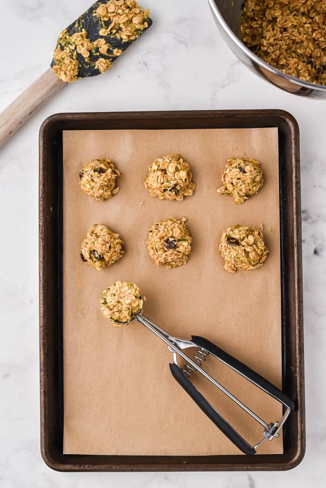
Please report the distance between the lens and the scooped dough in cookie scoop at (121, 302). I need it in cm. Roughly 63.5cm from the viewpoint.
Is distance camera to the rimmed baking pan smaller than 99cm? Yes
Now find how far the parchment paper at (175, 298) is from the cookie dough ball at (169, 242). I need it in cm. approx 5.6cm
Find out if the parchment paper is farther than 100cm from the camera No
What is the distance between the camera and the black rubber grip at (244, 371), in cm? I'd say 62.4cm.
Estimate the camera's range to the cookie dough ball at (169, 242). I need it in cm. Roughly 64.2cm from the viewpoint.
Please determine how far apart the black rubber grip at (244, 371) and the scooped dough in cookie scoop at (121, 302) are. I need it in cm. Approximately 12.7cm.
